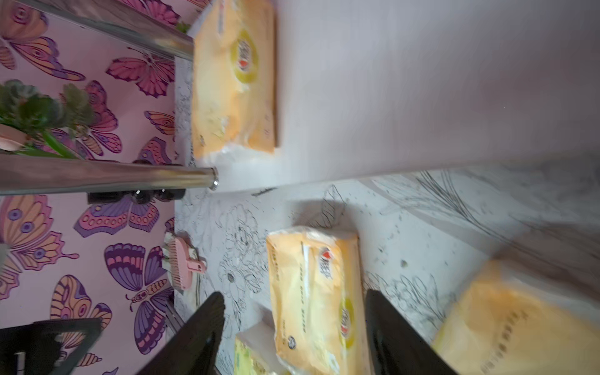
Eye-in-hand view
### Depth estimate for the point at (127, 135), please.
A: 90.7 centimeters
B: 137.4 centimeters
C: 59.9 centimeters
D: 208.2 centimeters
C: 59.9 centimeters

### What's the depth of the point at (369, 231) in this frame?
A: 64.2 centimeters
B: 11.3 centimeters
C: 20.1 centimeters
D: 35.9 centimeters
C: 20.1 centimeters

### the point at (134, 120) vs the point at (408, 312), which is further away
A: the point at (134, 120)
B: the point at (408, 312)
A: the point at (134, 120)

### I need to know which of the point at (409, 157) and the point at (433, 323) is farther from the camera.
A: the point at (409, 157)
B: the point at (433, 323)
B: the point at (433, 323)

### Taking 4 centimeters as the threshold, is the point at (502, 152) beyond it from the camera?
A: Yes
B: No
A: Yes

